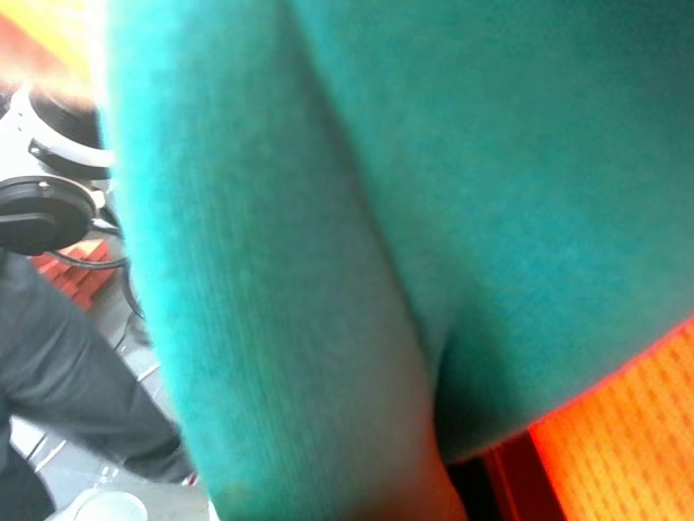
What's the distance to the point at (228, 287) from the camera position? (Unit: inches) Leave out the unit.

2

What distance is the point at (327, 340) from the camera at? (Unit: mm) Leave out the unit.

53

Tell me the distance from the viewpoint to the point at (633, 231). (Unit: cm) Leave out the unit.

6

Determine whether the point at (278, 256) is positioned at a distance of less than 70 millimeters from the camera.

yep

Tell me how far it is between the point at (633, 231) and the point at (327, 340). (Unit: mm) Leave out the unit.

42

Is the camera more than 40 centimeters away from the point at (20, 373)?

yep

